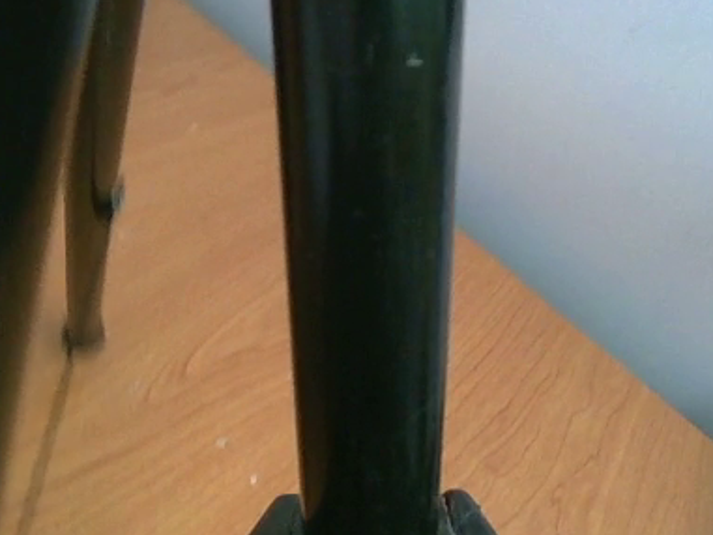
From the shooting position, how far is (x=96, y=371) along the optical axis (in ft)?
1.112

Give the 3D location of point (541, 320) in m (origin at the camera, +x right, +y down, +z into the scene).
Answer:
(0.140, 0.040, 0.553)

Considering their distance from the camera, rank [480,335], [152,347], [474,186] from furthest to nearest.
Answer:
[474,186]
[480,335]
[152,347]

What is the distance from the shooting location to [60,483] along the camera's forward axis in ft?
0.964

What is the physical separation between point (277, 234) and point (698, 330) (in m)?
0.336

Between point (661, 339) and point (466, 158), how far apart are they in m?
0.215

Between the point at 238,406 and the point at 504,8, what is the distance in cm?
37.3

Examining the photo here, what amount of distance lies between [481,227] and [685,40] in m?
0.212

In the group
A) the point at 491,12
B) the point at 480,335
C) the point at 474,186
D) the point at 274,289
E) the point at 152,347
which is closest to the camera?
the point at 152,347

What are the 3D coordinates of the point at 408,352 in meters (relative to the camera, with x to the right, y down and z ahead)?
(0.004, 0.007, 0.061)

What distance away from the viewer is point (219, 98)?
1.839 ft

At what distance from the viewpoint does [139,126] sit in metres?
0.487

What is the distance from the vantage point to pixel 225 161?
505 millimetres

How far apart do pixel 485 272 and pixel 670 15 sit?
0.728 ft

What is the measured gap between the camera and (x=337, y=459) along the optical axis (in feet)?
0.214

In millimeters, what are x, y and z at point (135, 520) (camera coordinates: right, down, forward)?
(-90, 104, 298)

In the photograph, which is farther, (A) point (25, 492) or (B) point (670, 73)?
(B) point (670, 73)

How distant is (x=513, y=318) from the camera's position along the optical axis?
1.759 ft

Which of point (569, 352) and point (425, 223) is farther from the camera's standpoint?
point (569, 352)

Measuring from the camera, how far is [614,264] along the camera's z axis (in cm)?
58.0

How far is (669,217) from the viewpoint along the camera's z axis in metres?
0.548

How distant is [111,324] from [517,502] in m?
0.239
